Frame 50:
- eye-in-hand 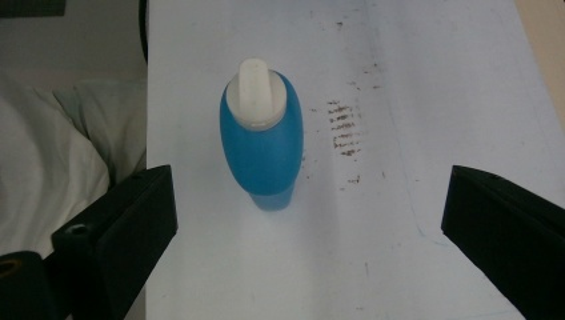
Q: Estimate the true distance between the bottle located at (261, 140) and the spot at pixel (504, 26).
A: 41.8 cm.
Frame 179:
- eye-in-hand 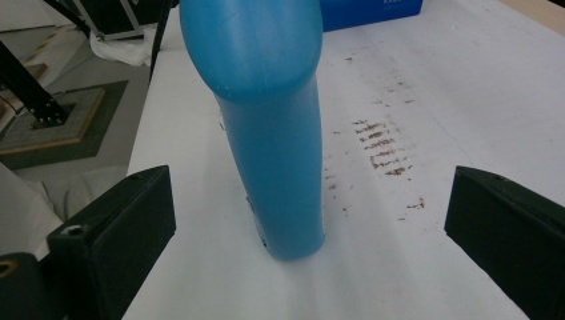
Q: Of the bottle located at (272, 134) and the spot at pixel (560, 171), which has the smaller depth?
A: The bottle located at (272, 134).
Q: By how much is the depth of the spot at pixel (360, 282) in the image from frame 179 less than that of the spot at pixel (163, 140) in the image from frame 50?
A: 16.3 cm.
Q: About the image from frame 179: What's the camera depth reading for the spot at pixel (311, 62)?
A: 9.5 cm.
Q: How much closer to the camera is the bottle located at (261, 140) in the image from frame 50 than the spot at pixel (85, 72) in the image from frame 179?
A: 162.5 cm.
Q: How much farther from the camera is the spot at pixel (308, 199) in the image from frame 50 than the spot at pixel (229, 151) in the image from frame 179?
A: 5.0 cm.
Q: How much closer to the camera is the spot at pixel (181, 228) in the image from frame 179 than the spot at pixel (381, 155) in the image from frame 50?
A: 11.3 cm.
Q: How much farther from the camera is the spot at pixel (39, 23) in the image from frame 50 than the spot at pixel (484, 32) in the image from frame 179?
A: 78.5 cm.
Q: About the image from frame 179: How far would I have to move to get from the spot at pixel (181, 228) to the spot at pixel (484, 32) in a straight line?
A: 42.1 cm.
